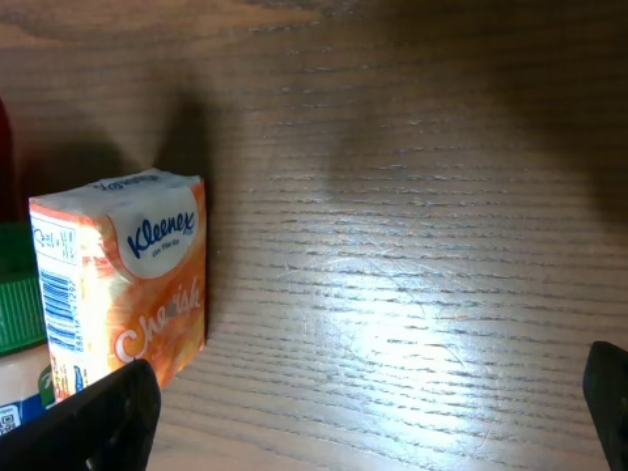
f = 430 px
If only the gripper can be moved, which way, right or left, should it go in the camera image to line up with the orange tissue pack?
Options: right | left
left
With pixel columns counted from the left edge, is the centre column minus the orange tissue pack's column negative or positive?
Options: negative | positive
positive
